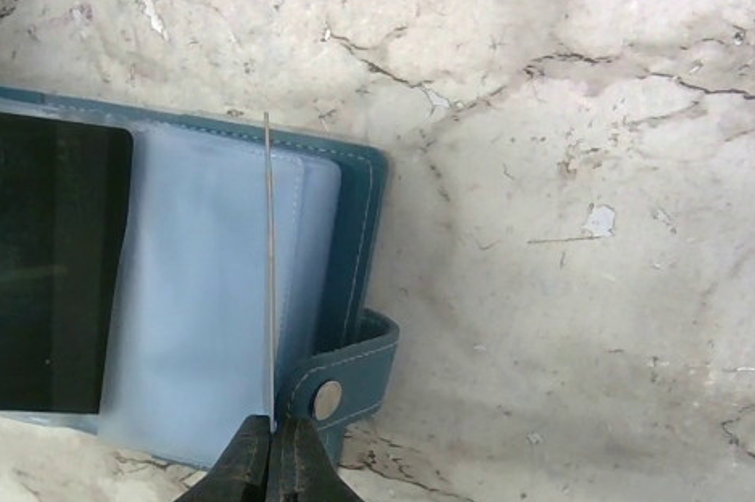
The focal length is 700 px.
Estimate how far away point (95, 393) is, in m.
0.205
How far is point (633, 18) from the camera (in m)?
0.153
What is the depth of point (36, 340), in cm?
19.6
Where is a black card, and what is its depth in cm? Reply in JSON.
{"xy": [18, 277], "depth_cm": 18.9}
